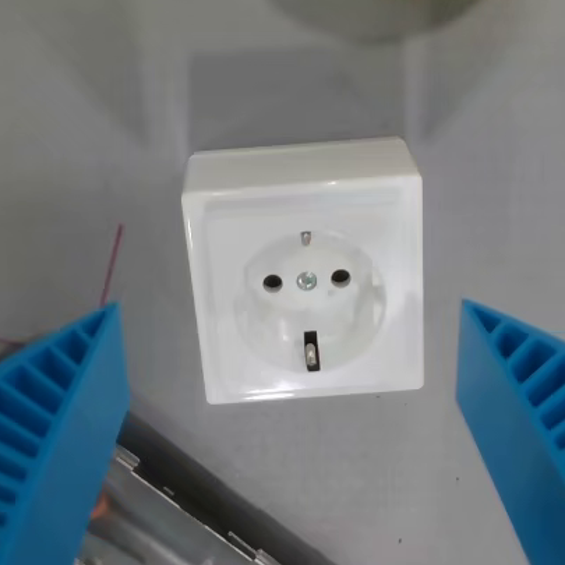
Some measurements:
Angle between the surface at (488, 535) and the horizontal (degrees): 0
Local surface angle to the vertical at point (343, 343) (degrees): 26
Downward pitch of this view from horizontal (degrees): 69
